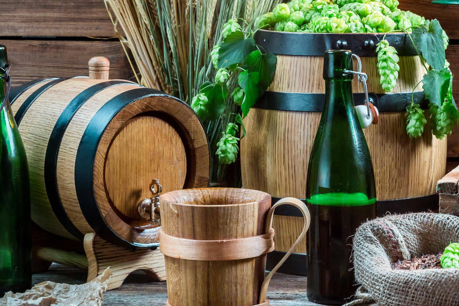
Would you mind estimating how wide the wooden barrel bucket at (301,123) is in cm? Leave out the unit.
22
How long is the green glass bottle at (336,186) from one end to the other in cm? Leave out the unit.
27
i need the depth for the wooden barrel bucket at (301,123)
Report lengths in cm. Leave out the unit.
139
